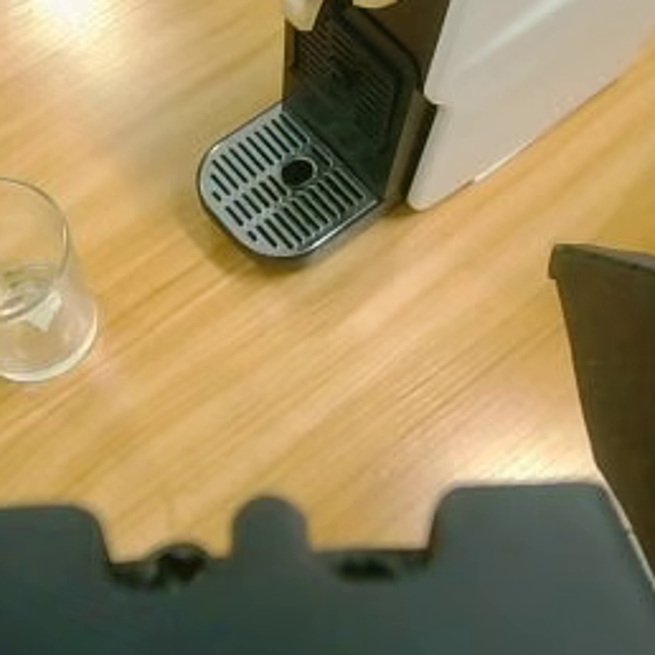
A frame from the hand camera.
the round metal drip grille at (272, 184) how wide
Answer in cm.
8.2 cm
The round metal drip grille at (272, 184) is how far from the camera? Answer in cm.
40.3 cm
